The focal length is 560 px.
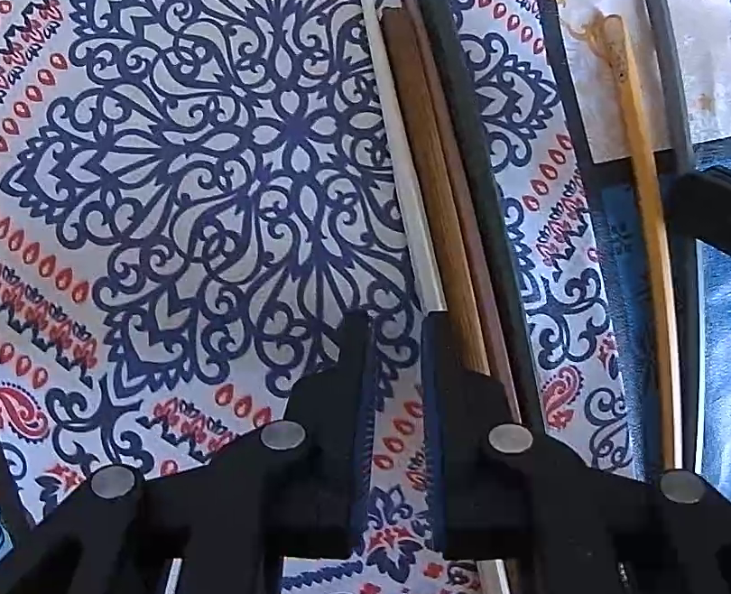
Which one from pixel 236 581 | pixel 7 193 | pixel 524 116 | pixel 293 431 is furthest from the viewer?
pixel 524 116

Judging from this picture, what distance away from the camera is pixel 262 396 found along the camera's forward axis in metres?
0.13

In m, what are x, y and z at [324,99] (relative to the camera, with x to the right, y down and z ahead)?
(-0.010, -0.047, 0.128)

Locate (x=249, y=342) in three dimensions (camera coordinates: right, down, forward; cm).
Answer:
(-2.6, 1.1, 12.5)

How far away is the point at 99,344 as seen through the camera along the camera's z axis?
118 millimetres

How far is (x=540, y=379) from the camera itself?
0.463 feet

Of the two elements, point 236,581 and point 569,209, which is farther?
point 569,209

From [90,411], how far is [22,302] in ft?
0.10

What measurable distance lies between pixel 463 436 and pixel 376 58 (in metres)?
0.09

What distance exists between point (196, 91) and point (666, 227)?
136mm

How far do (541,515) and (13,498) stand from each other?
12.1cm

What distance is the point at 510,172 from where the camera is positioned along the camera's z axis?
0.453 ft

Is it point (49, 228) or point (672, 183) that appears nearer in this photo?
point (49, 228)

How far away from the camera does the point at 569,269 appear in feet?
0.47

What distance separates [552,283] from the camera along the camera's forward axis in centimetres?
14.1

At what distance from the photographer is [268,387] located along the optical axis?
0.413 feet

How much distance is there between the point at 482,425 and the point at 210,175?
81mm

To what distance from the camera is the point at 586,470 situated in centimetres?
7.3

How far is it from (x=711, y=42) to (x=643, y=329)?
10.9 cm

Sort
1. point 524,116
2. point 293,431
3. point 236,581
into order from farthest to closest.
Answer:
point 524,116, point 293,431, point 236,581

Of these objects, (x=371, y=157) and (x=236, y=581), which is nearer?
(x=236, y=581)

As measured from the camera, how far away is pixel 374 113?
0.13 meters

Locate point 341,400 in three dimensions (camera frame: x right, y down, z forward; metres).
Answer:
(-0.004, 0.018, 0.093)
